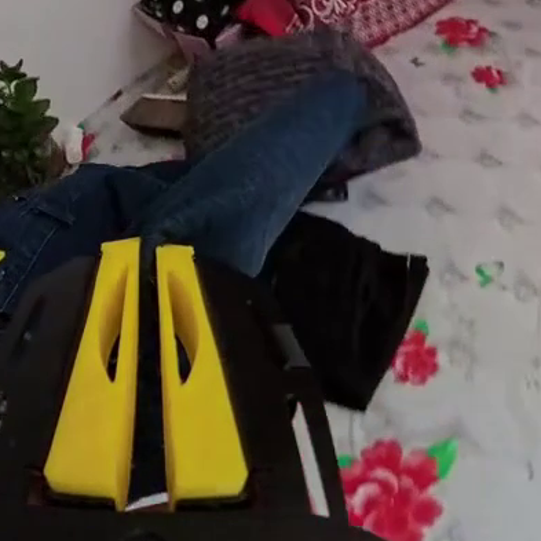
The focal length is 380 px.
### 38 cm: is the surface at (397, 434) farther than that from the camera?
yes

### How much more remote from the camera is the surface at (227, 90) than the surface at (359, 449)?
18.4 cm

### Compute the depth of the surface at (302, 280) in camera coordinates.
69.1 cm

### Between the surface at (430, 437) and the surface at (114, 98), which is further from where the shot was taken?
the surface at (114, 98)

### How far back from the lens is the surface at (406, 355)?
62.5 cm

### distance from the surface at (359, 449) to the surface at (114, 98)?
144.6 cm

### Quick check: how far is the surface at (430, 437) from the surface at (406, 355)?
13.3 cm

